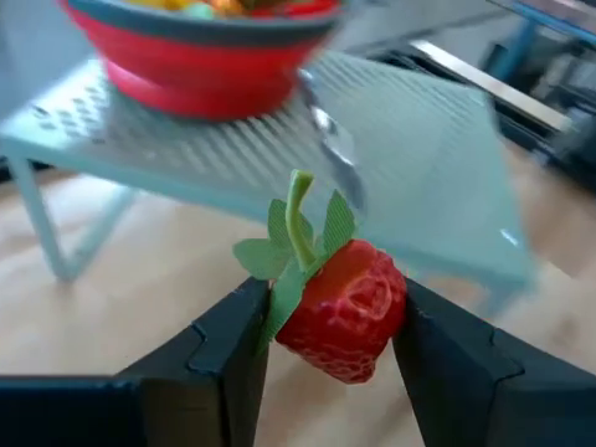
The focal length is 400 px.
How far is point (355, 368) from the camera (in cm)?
9.2
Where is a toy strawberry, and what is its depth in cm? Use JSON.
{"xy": [338, 304], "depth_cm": 8.4}
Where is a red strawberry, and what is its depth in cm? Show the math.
Position in the image: (338, 330)
Endpoints: (318, 366), (383, 254)
Span in the image = sqrt((383 - 318)^2 + (366 - 254)^2) = 129 px
True span ≈ 3.0 cm
Distance = focal length * true span / span in the image = 400 * 3.0 / 129 = 9.3 cm
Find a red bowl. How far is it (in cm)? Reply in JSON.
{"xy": [205, 68], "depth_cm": 21.4}
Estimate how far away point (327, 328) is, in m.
0.086
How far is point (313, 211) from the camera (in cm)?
22.5
